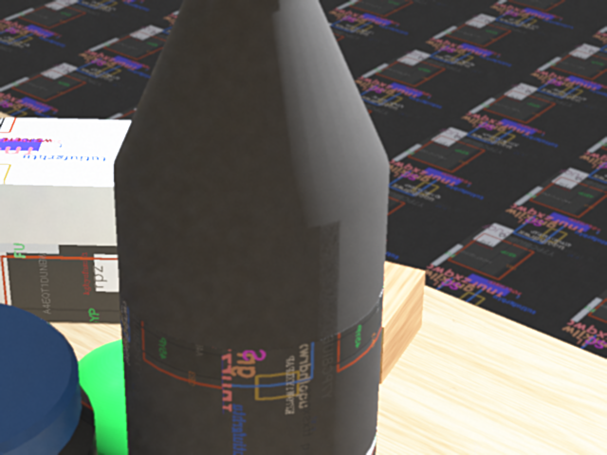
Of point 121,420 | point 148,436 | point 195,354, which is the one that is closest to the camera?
point 195,354

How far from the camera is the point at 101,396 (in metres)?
0.543

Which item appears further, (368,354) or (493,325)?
(493,325)

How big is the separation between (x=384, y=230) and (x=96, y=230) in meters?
0.264

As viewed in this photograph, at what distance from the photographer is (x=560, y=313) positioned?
1815mm

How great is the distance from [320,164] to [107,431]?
0.183 metres

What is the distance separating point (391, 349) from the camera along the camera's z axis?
65.5 cm

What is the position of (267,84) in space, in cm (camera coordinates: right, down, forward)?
(-0.9, -3.6, 38.8)

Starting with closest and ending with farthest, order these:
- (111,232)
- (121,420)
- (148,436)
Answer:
(148,436) → (121,420) → (111,232)

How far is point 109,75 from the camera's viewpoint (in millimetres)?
2375

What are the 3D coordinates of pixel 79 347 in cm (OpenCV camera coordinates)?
(-9.8, 5.2, 67.4)

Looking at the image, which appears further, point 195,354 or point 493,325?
point 493,325

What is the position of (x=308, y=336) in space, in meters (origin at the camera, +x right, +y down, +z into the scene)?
(0.001, 0.029, 0.413)

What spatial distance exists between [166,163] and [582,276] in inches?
60.59

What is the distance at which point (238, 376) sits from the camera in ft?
1.361

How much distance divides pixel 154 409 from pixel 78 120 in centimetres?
29.6

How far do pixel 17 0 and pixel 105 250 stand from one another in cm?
204.2

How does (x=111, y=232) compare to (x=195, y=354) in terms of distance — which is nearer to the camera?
(x=195, y=354)

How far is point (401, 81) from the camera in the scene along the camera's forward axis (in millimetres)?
2371

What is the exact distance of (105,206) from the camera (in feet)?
2.162

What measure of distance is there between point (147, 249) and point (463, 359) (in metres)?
0.290

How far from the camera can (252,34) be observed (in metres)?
0.386

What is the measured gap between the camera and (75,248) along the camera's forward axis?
2.199ft
